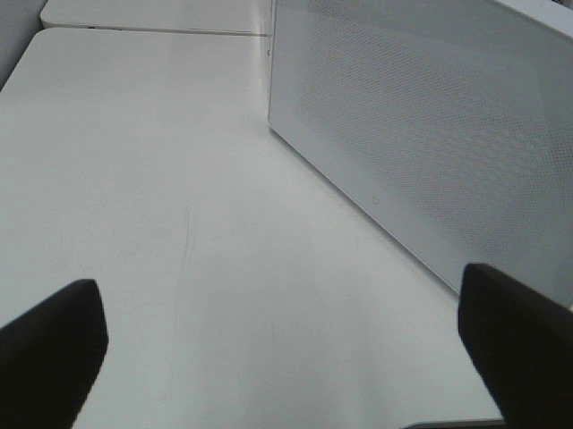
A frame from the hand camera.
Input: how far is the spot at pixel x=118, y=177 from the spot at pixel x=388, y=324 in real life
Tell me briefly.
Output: Looks like 0.333 m.
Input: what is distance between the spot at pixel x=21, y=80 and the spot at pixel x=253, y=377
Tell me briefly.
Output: approx 0.516 m
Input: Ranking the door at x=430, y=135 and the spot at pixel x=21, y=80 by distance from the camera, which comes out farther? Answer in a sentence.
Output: The more distant is the spot at pixel x=21, y=80.
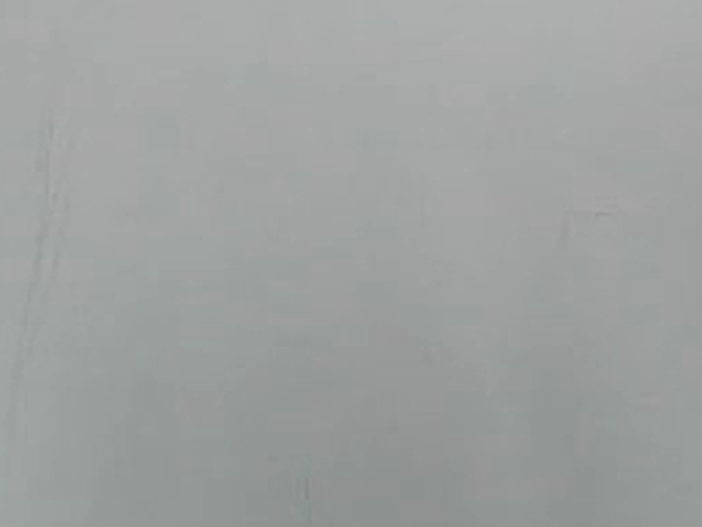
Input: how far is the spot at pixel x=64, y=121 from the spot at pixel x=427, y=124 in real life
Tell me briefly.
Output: Looks like 0.132 m.
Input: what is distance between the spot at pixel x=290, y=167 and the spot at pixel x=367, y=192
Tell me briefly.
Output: approx 0.029 m
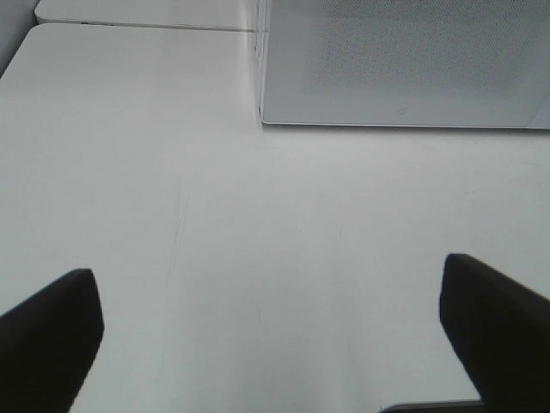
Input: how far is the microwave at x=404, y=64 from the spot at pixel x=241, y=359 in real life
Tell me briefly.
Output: Looks like 0.373 m.
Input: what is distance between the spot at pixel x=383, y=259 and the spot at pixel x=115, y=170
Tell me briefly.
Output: approx 0.323 m
